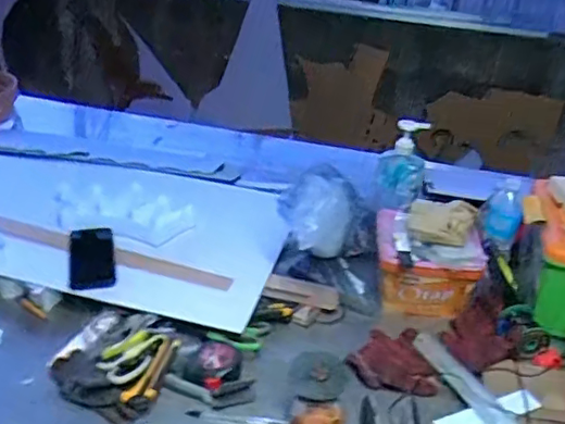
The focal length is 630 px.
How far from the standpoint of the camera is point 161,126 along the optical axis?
180.2 cm

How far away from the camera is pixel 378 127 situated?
2442mm

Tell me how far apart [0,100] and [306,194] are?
106.6 centimetres

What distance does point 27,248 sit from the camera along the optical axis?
1.135 meters

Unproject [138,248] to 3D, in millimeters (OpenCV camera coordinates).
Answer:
(-267, 68, 1169)

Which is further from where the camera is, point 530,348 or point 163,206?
point 163,206

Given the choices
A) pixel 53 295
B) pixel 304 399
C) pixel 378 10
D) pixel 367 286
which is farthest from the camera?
pixel 378 10

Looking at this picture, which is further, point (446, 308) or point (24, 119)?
point (24, 119)

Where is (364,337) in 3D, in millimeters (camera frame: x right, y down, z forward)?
(145, 221, 1104)

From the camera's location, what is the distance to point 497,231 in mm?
1207

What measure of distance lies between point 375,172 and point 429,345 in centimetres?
37.6

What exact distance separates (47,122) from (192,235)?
86.5 cm

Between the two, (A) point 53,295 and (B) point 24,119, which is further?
(B) point 24,119

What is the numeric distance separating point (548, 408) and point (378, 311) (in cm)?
33.6

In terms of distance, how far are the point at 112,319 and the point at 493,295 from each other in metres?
0.663

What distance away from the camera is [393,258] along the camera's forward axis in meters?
1.095

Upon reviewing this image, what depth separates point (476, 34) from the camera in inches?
92.03

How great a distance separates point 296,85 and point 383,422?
1.732 metres

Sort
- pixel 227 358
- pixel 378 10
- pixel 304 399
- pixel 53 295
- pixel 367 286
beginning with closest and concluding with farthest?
pixel 304 399 < pixel 227 358 < pixel 53 295 < pixel 367 286 < pixel 378 10

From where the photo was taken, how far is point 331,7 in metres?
2.143

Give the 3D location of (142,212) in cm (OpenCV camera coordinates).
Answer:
(-27.8, 0.1, 125.3)

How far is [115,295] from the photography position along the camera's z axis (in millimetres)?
1090

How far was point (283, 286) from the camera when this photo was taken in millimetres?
1144
